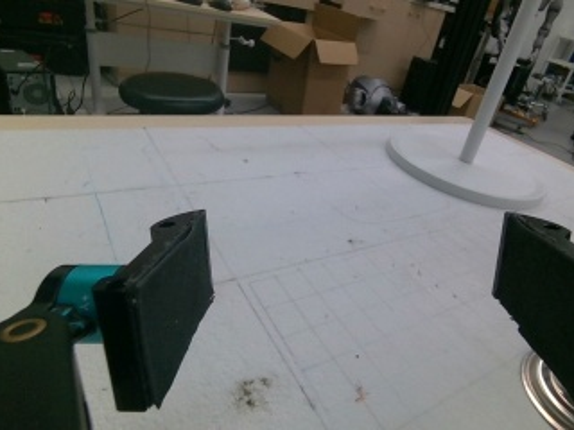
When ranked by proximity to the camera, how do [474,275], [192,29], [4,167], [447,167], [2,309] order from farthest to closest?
1. [192,29]
2. [447,167]
3. [4,167]
4. [474,275]
5. [2,309]

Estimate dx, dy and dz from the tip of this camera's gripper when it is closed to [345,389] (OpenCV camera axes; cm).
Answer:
(1.3, 8.4, 9.0)

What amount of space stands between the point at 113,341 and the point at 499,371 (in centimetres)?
23.6

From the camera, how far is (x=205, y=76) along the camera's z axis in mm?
2044

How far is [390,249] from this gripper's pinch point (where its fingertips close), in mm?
217

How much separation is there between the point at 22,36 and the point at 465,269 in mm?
2864

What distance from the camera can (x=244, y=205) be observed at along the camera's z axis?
13.40 inches

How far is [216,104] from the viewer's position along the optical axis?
1.24 metres

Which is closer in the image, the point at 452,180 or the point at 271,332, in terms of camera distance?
the point at 271,332

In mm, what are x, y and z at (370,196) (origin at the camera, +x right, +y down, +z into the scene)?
(85, -19, 392)

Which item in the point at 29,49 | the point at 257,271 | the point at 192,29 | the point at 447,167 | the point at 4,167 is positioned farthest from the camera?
the point at 29,49

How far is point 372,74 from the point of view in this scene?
3043 millimetres

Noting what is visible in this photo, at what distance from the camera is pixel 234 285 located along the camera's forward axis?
25.6cm

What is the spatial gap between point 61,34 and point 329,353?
9.078 ft

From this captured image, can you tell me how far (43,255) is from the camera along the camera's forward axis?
25.3 cm

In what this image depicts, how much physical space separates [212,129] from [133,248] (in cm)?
23.6

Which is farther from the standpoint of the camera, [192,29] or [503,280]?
[192,29]

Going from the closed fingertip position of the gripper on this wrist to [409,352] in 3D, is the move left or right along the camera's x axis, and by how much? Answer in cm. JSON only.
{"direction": "right", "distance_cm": 5.6}

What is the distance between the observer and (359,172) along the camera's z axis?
435 mm

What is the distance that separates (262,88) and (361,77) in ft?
2.30

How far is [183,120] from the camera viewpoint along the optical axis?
48.1 centimetres

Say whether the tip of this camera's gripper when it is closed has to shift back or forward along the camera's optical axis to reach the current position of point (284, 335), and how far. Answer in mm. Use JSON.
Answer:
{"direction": "forward", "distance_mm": 114}

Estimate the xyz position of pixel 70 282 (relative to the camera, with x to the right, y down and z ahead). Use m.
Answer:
(-0.041, 0.013, 0.078)

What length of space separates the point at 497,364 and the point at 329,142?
0.34 m

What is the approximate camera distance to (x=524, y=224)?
0.289ft

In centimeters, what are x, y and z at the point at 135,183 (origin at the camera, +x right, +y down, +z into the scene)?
(-12.8, -2.7, 34.2)
